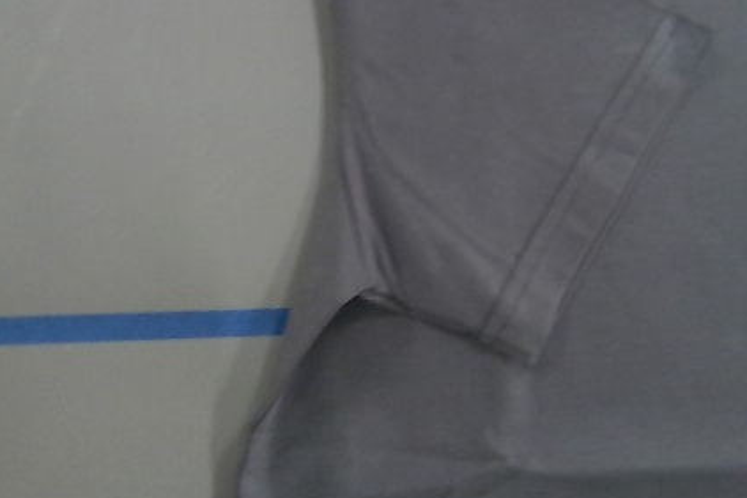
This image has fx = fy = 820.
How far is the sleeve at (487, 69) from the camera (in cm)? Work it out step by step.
True span ≈ 15.6 cm
Endpoints: (334, 63), (693, 78)
Apparent span = √((693 − 334)² + (78 − 63)²) = 359 px
Distance from the camera = focal length × true span / apparent span = 820 × 15.6 / 359 = 35.6 cm
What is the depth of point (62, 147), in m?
0.307
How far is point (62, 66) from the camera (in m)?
0.315
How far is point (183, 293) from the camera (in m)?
0.301
